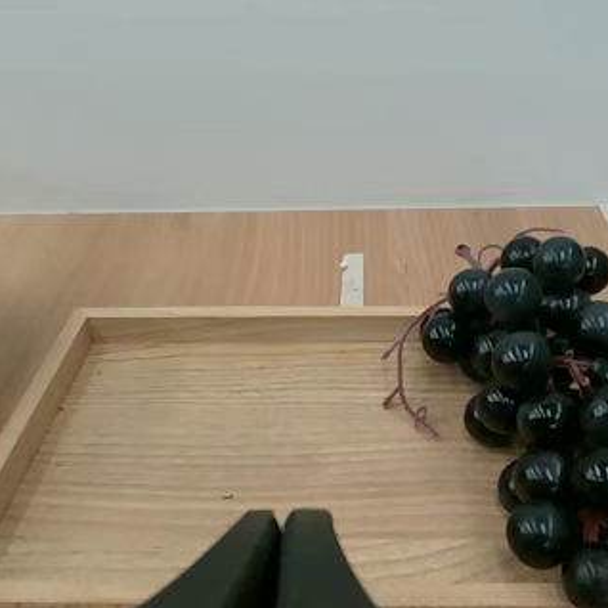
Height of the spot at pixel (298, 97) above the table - 7.3 cm
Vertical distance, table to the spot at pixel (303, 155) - 3.6 cm
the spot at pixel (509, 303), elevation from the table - 6.7 cm
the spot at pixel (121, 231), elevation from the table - 0.0 cm
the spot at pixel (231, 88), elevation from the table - 7.9 cm
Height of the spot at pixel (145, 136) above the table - 5.1 cm
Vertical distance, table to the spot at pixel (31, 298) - 0.0 cm
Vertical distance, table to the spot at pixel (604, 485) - 5.1 cm
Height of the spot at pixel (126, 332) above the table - 1.5 cm
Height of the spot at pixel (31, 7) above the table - 12.7 cm
